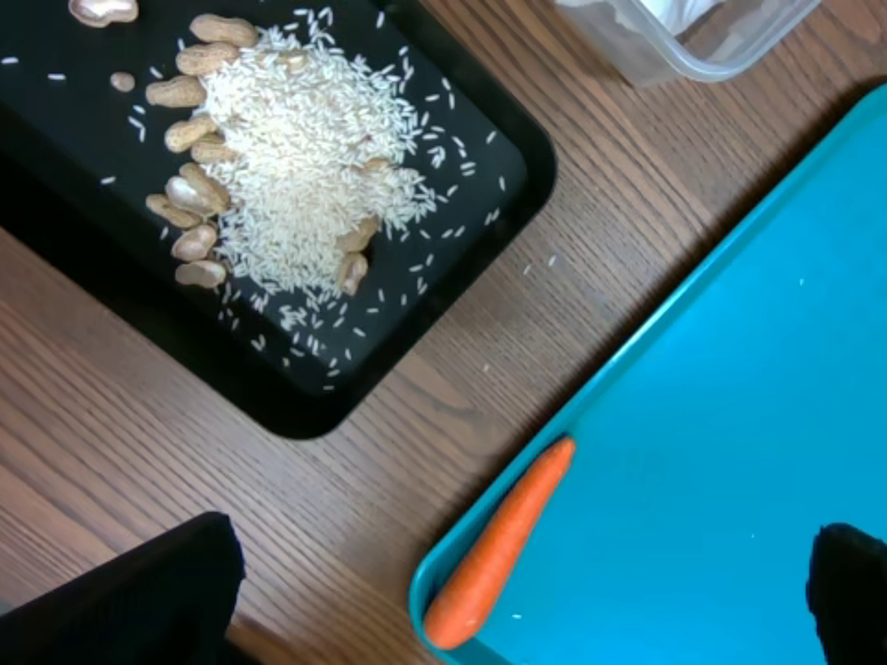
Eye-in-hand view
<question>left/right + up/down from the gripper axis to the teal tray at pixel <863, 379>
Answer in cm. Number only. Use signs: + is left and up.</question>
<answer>(-19.3, -10.1)</answer>
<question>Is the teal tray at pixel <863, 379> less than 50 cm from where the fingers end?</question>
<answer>Yes</answer>
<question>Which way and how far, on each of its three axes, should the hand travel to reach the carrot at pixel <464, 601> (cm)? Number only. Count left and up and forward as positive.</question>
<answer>(+3.3, -19.9, +15.5)</answer>
